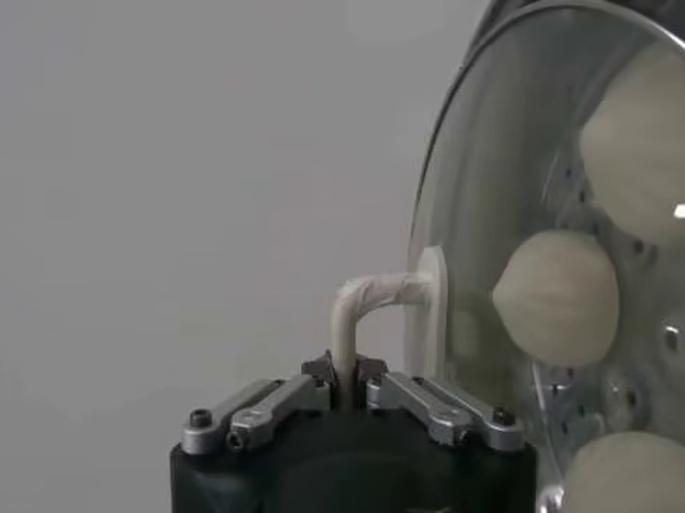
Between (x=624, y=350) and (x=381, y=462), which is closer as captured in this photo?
(x=381, y=462)

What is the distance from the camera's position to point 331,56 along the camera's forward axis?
52.4cm

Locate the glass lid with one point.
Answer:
[469, 237]

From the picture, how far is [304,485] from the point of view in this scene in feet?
0.43

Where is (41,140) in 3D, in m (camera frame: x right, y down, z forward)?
(-0.331, -0.128, 0.482)

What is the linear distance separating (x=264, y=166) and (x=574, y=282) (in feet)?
1.27

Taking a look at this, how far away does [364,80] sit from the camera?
53.3 cm

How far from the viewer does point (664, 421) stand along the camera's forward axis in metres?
0.21

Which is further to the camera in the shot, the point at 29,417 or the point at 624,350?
the point at 29,417

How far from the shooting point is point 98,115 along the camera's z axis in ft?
1.61

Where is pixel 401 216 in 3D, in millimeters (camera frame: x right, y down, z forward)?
(69, -48, 560)

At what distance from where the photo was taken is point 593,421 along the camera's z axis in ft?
0.85

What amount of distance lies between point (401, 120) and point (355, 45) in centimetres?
10.0

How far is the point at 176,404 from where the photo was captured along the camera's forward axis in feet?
1.76

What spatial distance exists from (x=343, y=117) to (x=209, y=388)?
1.175 feet

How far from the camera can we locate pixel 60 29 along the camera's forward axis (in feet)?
1.56

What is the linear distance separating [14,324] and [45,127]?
0.734 ft

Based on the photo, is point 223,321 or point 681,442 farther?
point 223,321
